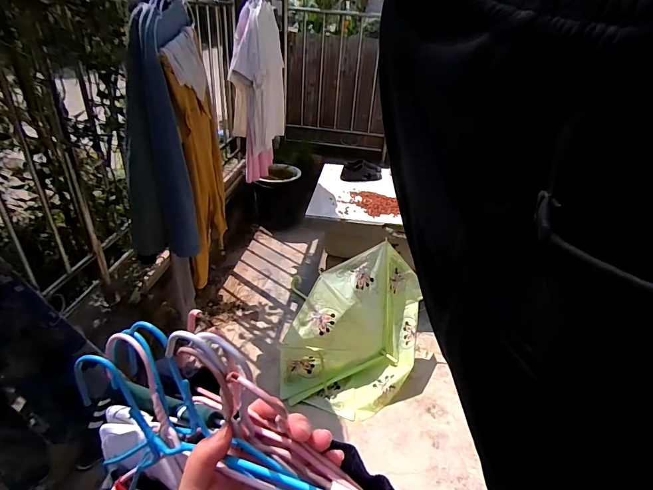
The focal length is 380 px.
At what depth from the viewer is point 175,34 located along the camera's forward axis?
1.118 metres

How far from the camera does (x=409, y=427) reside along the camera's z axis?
155.3 centimetres

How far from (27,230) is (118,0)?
1182 mm

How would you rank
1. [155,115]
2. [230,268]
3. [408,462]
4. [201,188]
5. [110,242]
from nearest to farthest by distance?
[155,115], [201,188], [408,462], [110,242], [230,268]

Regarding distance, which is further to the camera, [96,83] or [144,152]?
[96,83]

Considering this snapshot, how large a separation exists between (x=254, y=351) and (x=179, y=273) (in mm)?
735

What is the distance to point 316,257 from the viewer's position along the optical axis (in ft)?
8.439

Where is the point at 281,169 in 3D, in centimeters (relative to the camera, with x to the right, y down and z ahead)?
(-34.0, -57.1, 287.7)

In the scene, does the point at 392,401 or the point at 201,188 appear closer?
the point at 201,188

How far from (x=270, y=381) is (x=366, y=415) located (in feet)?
1.555

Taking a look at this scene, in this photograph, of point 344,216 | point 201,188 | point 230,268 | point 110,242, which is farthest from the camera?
point 230,268

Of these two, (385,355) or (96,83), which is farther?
(385,355)

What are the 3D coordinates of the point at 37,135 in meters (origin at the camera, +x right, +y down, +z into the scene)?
(-1.274, -0.482, 1.675)

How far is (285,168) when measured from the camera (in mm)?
2904

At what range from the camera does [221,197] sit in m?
1.533

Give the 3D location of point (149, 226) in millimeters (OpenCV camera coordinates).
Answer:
(-532, -55, 1141)

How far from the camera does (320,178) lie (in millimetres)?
2380

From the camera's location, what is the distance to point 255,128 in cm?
189.4

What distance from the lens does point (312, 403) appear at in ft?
5.344

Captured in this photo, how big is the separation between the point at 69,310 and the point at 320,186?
4.519 feet

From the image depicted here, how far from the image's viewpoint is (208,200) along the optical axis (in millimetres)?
1362

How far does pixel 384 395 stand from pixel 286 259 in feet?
3.874

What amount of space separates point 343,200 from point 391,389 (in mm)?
1013
